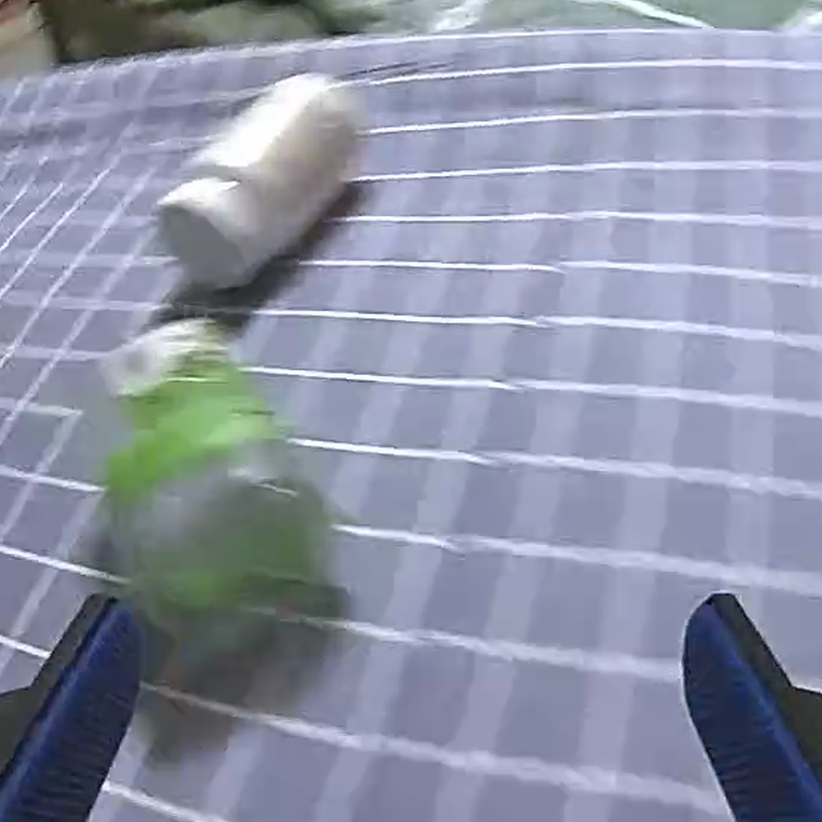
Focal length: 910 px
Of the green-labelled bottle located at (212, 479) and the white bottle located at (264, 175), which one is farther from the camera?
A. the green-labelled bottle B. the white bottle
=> B
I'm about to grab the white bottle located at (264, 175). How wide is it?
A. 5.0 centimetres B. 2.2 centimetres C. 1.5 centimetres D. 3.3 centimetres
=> A
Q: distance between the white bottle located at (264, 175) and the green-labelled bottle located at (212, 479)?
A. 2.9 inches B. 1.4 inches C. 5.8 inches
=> C
